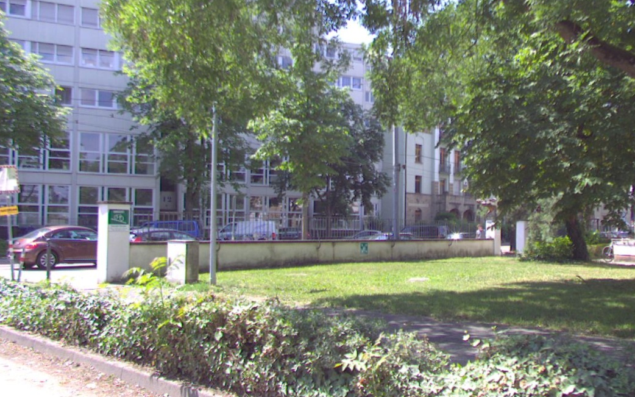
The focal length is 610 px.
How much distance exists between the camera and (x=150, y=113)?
37.8m

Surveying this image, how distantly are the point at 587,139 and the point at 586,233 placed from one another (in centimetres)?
919

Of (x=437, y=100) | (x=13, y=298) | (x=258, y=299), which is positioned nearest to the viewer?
(x=13, y=298)

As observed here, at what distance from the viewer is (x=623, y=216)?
1078 centimetres

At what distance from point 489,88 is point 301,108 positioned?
1186 centimetres

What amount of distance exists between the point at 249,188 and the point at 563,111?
41.6 meters

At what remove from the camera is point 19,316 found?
778 cm

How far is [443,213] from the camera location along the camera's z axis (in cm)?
6781

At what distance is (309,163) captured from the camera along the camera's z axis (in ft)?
83.4

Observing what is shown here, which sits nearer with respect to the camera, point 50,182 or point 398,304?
point 398,304

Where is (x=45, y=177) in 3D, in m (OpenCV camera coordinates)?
(-18.39, -1.35, 43.83)

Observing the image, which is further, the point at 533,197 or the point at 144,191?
the point at 144,191

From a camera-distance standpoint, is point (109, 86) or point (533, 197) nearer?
point (533, 197)

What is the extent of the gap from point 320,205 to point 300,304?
3917 centimetres

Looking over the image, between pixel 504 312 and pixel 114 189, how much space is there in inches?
1601

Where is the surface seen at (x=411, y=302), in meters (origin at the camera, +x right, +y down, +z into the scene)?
(1.51, 1.61, 9.57)

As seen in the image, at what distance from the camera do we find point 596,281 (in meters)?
13.5

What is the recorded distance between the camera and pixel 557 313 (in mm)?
8015

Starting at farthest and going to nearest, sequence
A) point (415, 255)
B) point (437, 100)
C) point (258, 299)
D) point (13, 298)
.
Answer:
point (415, 255) → point (437, 100) → point (258, 299) → point (13, 298)

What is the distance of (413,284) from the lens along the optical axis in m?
13.0

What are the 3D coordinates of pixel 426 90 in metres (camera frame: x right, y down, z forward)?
(2.38, -2.27, 13.03)

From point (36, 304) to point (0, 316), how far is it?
80cm

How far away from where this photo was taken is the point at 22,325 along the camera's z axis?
24.9 feet
